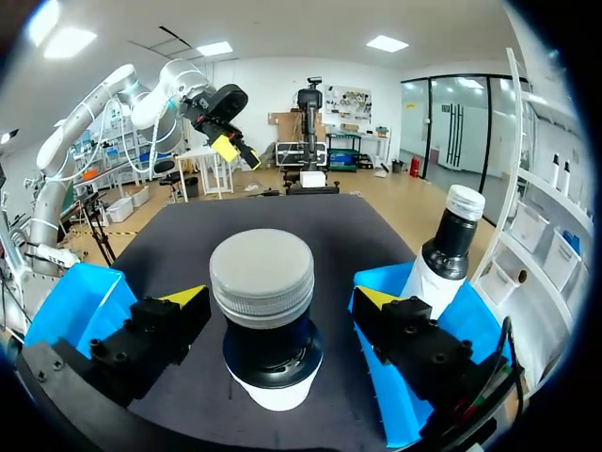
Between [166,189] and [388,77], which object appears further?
[388,77]

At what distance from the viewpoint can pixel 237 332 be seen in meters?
0.07

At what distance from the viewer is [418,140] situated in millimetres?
3476

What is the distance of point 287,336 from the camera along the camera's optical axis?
7.2cm

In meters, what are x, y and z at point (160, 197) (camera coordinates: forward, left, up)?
(2.769, 2.132, 0.378)

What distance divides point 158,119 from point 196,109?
0.309 ft

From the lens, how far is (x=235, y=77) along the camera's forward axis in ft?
10.69

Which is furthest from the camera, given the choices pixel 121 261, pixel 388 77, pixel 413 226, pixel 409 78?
pixel 388 77

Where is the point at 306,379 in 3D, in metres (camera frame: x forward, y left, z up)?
(0.084, -0.009, -0.088)

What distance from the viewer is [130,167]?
3299mm

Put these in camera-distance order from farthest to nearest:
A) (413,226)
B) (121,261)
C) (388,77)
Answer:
1. (388,77)
2. (413,226)
3. (121,261)

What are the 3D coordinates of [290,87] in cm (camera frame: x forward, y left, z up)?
(346.8, -0.7, 276.1)

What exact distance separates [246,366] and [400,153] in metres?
5.32

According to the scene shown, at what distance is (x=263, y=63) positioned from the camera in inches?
124.57

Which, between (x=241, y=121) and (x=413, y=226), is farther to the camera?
(x=241, y=121)

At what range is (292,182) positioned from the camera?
2.85m

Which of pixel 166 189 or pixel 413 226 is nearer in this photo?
pixel 413 226

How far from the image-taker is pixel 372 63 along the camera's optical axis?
3148mm

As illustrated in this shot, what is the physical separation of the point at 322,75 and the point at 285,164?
86.25 inches

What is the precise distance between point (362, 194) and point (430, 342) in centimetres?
287.2

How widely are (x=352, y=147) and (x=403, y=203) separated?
2.06 m

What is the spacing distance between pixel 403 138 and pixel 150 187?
576.7 cm

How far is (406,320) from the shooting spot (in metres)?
0.06
